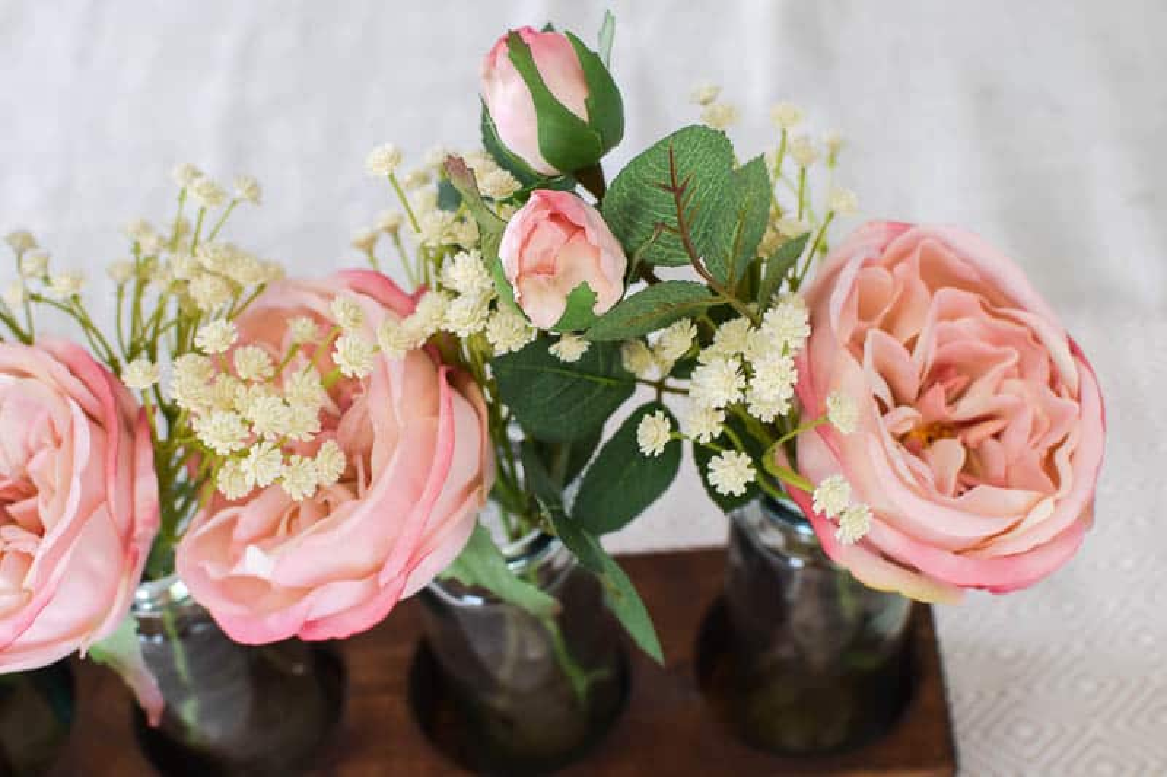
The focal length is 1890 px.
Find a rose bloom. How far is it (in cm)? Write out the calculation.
Position in the image: (948, 414)
Edge pixels: (884, 222), (1004, 589)
Span in the image = sqrt((1004 - 884)^2 + (589 - 222)^2) = 386 px
Real span ≈ 9.0 cm
Depth = focal length * real span / span in the image = 1890 * 9.0 / 386 = 44.1 cm
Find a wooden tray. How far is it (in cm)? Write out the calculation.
Position in the image: (630, 747)
Edge pixels: (76, 725), (944, 696)
Span in the image = sqrt((944 - 76)^2 + (725 - 696)^2) = 868 px
Real span ≈ 26.3 cm
Depth = focal length * real span / span in the image = 1890 * 26.3 / 868 = 57.3 cm
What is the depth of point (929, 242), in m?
0.450
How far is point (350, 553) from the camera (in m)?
0.425
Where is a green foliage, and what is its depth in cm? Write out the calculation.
Position in the image: (591, 557)
Edge pixels: (521, 452), (661, 662)
Span in the image = sqrt((661 - 521)^2 + (662 - 452)^2) = 252 px
Real span ≈ 6.2 cm
Depth = focal length * real span / span in the image = 1890 * 6.2 / 252 = 46.5 cm
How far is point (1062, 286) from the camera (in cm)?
77.3
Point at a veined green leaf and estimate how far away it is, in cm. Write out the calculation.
Position in the image: (668, 185)
Edge pixels: (651, 263), (708, 127)
Span in the image = sqrt((708 - 651)^2 + (263 - 127)^2) = 147 px
Real span ≈ 3.1 cm
Depth = focal length * real span / span in the image = 1890 * 3.1 / 147 = 39.9 cm
